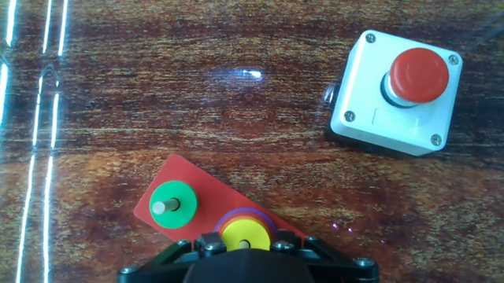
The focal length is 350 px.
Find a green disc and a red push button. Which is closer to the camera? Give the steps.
Green disc: pixel (174, 189), depth ~ 25.6 cm
Red push button: pixel (419, 70), depth ~ 20.9 cm
Depths: 20.9 < 25.6
Closer: red push button
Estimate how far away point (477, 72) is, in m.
0.306
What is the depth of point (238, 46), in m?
0.314
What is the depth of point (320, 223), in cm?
28.9
